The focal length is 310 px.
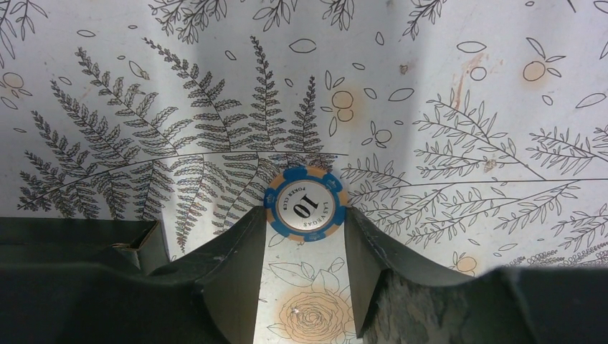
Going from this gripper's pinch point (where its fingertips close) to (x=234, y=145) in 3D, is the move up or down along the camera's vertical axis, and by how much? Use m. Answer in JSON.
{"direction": "up", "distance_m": 0.032}

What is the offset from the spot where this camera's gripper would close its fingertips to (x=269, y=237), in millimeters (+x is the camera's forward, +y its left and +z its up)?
(9, 18, -13)

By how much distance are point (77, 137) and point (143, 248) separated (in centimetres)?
5.9

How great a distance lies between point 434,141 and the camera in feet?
0.450

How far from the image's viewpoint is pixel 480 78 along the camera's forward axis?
0.415ft

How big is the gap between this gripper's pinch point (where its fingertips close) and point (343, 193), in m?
0.020

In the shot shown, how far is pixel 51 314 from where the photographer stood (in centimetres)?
3.1

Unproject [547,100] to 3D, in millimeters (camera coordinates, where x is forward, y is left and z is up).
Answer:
(129, -101, 32)

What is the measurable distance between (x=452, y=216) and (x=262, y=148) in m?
0.097

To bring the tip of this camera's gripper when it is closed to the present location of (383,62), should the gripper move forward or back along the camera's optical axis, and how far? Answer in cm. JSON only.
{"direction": "back", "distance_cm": 2.4}

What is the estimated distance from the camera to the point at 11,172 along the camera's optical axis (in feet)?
0.481

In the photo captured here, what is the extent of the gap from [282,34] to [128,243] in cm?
10.9

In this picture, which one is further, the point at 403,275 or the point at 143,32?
the point at 143,32

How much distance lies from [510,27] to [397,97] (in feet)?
0.162

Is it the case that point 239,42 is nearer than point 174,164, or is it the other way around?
point 239,42

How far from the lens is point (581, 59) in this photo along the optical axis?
0.123 metres

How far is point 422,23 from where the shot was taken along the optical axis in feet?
0.391

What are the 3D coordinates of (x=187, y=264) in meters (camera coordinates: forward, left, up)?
(0.079, 0.031, -0.023)

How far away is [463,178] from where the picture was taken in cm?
14.4

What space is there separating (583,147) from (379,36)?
0.105m

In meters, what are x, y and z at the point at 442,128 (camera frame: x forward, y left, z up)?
(0.135, -0.059, 0.020)

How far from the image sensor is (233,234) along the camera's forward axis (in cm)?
10.4

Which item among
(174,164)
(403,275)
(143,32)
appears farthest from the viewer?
(174,164)

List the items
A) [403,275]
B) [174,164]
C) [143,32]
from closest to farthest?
[403,275]
[143,32]
[174,164]

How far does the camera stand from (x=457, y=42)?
0.121 metres

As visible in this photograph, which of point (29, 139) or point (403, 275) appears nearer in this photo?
point (403, 275)

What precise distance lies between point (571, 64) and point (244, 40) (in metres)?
0.132
